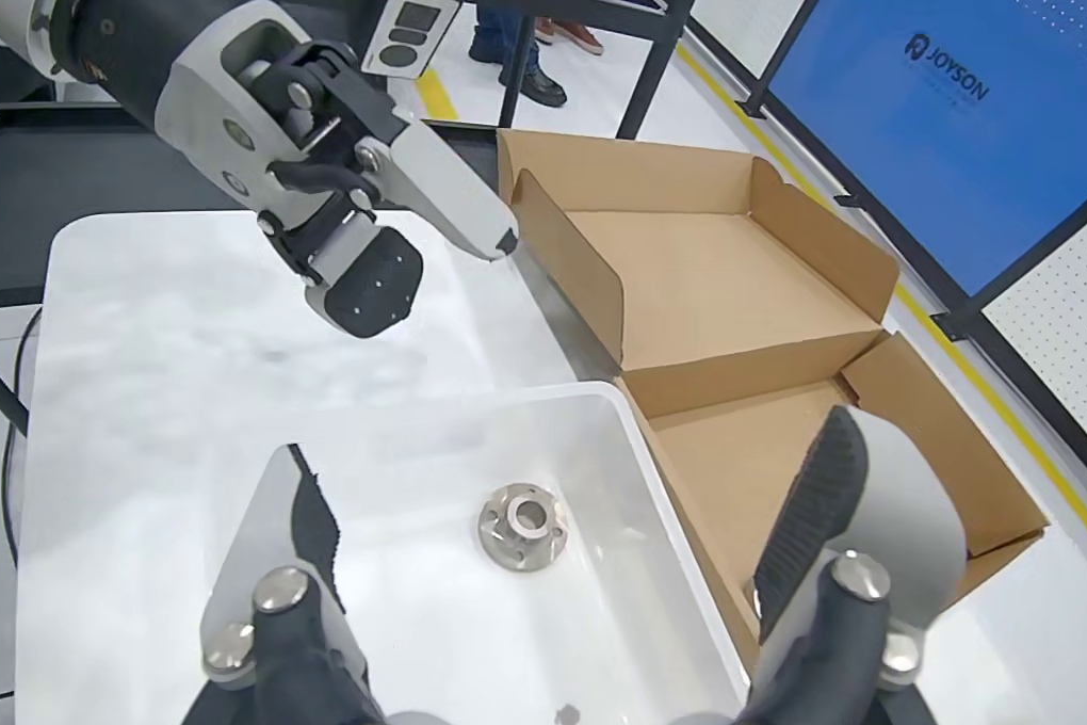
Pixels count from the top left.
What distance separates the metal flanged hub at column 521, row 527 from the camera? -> 31.7 centimeters.
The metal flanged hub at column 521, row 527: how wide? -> 5.1 centimeters.
